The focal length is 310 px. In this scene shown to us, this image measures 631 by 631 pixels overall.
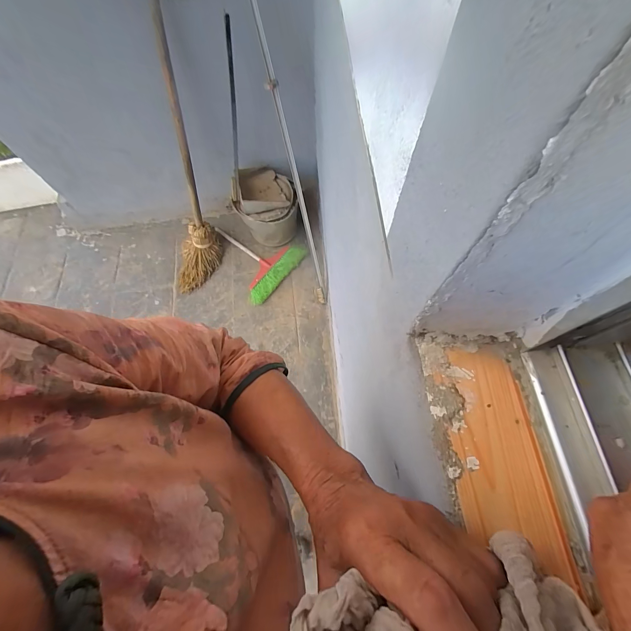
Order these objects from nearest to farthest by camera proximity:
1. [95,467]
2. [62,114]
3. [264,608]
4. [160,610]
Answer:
[160,610] < [95,467] < [264,608] < [62,114]

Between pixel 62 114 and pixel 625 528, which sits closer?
pixel 625 528

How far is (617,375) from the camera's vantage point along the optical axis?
0.246 metres

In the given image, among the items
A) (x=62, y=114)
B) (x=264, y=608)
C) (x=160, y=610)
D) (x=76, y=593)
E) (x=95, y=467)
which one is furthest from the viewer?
(x=62, y=114)

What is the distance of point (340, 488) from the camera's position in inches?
8.81

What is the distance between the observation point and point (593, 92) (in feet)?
0.296

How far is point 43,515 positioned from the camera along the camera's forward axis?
0.145 meters

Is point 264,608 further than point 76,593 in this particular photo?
Yes

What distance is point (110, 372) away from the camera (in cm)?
21.7

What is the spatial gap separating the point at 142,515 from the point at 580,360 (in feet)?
1.080

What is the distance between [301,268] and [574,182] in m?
1.579

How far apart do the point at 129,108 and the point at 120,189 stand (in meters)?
0.486

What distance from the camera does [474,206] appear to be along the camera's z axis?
151 mm

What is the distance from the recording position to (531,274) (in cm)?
18.0

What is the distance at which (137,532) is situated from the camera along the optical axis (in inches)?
6.92

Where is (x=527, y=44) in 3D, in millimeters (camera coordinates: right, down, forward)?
(74, -94, 109)

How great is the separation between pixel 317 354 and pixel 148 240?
124.1 centimetres

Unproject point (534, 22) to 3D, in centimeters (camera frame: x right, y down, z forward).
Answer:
(7.4, -9.8, 10.6)

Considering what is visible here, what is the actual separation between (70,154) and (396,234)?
1.755 metres

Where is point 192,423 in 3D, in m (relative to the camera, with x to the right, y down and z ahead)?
(-0.102, 0.089, 0.261)

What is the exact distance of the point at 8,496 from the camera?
5.53 inches

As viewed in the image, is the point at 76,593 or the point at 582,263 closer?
the point at 76,593

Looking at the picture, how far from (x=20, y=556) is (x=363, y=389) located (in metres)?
1.686
